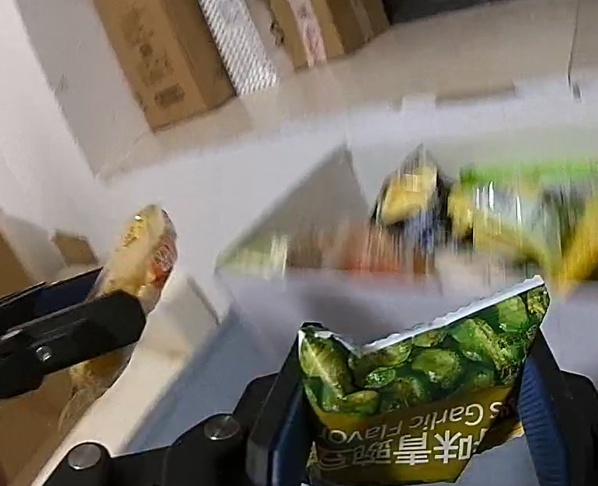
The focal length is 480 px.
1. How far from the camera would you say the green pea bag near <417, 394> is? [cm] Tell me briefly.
Depth: 9.2 cm.
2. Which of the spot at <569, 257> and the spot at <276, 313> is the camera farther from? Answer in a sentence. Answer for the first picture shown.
My answer is the spot at <276, 313>.
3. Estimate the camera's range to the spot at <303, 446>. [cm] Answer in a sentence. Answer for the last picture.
That's 8.9 cm.
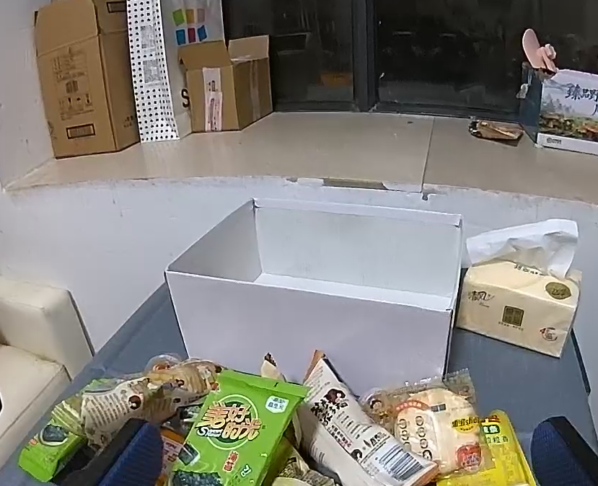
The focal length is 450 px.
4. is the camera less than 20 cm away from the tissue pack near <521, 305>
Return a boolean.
False
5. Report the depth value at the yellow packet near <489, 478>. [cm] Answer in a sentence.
The yellow packet near <489, 478> sits about 30.0 cm away.
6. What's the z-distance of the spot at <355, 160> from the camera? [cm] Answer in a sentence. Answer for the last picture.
It's 71.7 cm away.
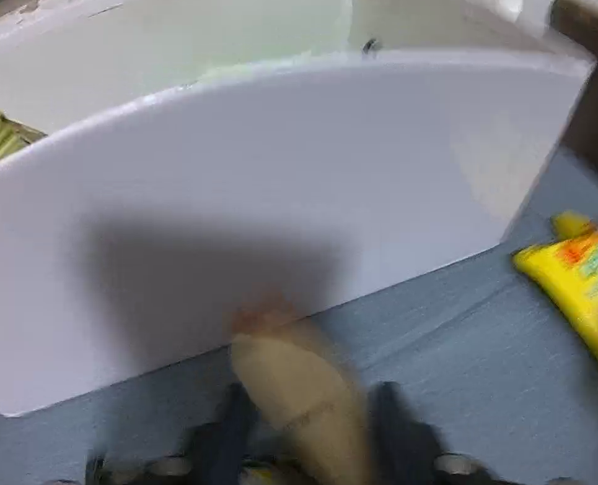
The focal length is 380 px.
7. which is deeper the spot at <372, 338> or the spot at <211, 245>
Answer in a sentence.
I think the spot at <372, 338>.
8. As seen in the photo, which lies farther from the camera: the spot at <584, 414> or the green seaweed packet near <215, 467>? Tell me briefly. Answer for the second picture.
The spot at <584, 414>.
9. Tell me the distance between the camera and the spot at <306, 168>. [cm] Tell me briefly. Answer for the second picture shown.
Roughly 69.8 cm.
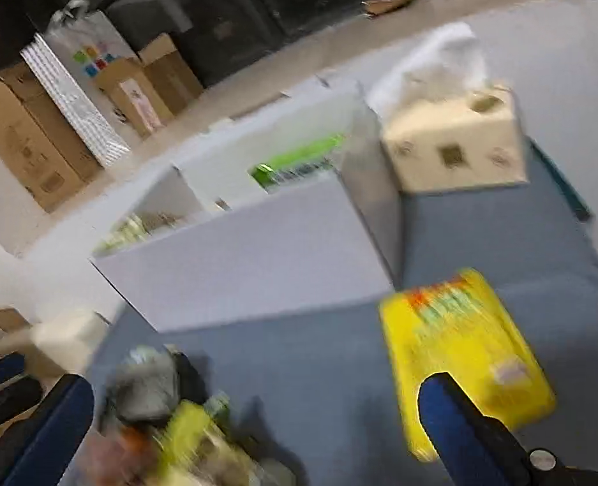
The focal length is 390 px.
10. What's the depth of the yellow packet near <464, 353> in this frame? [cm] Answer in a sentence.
Its depth is about 22.9 cm.
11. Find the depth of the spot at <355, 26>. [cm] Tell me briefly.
Roughly 70.1 cm.
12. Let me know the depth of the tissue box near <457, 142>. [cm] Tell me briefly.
33.7 cm from the camera.
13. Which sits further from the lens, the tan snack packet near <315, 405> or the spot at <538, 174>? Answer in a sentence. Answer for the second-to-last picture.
The spot at <538, 174> is the more distant one.
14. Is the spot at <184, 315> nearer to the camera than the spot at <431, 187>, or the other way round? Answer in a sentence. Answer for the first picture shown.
That would be the spot at <431, 187>.
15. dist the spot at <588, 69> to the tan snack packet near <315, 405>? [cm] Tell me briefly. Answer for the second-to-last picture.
Roughly 16.5 cm.
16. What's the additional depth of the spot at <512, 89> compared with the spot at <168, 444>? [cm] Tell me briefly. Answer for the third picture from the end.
Roughly 61.1 cm.
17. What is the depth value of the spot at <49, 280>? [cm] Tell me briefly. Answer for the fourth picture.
Depth: 88.8 cm.
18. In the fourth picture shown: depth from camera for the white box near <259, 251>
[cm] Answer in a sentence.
The camera is 31.9 cm from the white box near <259, 251>.
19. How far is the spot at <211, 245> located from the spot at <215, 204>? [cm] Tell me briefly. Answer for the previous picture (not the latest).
Roughly 1.6 cm in a straight line.
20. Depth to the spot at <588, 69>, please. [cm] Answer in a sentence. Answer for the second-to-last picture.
I'd say 11.0 cm.
